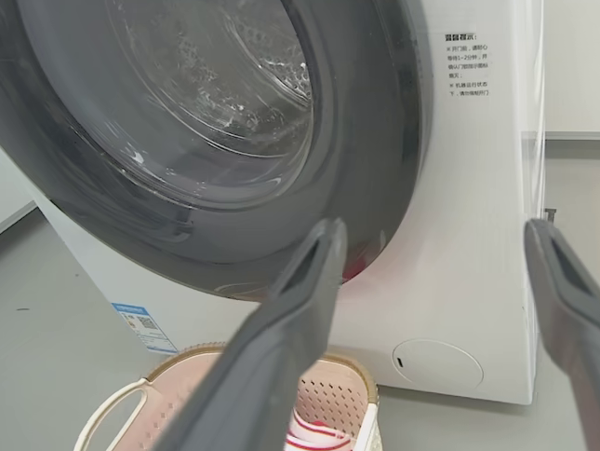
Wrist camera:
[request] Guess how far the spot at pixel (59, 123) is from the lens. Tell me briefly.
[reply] About 51.8cm.
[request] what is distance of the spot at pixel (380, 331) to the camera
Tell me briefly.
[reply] Looks like 50.6cm.
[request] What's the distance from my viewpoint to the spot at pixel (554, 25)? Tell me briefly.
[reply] Maybe 74.6cm.
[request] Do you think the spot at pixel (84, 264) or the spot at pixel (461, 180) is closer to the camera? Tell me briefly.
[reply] The spot at pixel (461, 180) sits closer.
